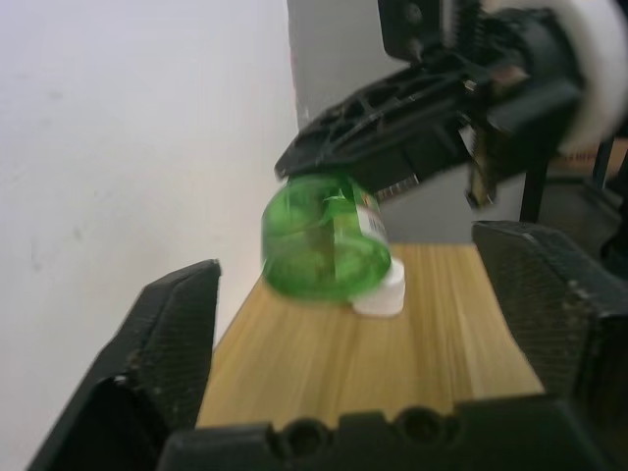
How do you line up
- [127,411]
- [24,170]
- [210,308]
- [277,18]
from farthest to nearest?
1. [277,18]
2. [24,170]
3. [210,308]
4. [127,411]

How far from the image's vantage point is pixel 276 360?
0.376 meters

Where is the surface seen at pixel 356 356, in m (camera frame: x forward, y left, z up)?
(0.371, -0.039, -0.117)

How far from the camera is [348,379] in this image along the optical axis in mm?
346

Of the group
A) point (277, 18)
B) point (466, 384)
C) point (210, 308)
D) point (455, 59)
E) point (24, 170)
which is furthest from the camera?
point (277, 18)

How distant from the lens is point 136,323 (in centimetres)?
7.1

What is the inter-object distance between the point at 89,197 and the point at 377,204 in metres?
0.204

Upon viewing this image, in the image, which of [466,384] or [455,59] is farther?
[466,384]

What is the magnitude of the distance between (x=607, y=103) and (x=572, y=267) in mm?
80

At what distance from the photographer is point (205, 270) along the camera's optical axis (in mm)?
98

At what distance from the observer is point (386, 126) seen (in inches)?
4.96

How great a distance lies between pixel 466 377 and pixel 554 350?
30.2cm

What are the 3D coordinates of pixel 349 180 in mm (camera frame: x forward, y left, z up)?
(128, -11, 18)

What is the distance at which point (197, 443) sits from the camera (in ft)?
0.189

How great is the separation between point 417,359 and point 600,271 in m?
0.317

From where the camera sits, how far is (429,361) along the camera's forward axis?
14.11 inches

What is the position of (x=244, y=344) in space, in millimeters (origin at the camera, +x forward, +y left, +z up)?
(401, 74, -114)

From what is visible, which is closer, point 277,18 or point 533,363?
point 533,363

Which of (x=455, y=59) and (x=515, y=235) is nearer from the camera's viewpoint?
(x=515, y=235)

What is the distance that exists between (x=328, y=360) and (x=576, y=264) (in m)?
0.322

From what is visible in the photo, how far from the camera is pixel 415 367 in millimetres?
353

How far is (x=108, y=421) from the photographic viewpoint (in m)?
0.062

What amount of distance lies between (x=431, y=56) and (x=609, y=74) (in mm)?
57
